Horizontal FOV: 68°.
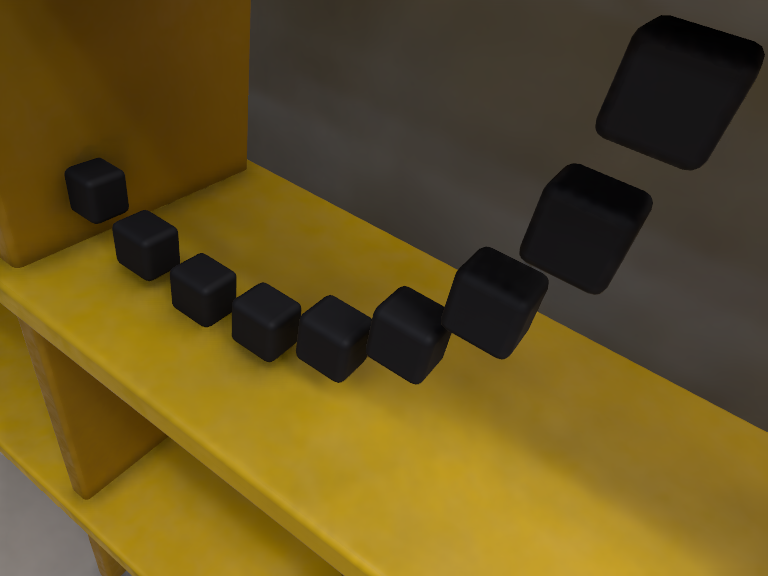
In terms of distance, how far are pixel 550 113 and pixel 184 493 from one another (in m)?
1.089

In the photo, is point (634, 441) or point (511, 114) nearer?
point (634, 441)

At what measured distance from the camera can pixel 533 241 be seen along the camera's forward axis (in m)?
0.414

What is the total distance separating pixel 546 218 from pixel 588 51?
80.3 cm

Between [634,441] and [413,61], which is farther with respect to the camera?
[413,61]

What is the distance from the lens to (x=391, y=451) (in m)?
0.645

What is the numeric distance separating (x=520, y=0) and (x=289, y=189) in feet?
1.863

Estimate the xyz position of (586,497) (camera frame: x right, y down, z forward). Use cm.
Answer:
(23.1, 23.9, 64.4)

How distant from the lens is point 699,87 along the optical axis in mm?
313

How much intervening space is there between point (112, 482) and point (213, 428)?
711mm

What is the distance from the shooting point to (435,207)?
140.1cm

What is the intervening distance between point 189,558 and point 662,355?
1.072m

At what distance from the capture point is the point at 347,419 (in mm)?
668

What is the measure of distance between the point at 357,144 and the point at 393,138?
0.114 m

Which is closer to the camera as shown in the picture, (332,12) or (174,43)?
(174,43)

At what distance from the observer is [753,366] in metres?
1.153

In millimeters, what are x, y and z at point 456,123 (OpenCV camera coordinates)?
(162, -368, 1265)

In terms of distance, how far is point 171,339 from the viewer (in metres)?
0.714

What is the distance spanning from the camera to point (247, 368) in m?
0.700

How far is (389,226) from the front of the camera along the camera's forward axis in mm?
1512

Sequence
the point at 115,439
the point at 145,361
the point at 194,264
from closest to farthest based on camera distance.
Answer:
1. the point at 145,361
2. the point at 194,264
3. the point at 115,439

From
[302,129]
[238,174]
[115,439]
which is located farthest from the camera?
[302,129]

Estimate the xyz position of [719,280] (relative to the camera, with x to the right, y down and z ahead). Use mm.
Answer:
(660, -15, 1111)
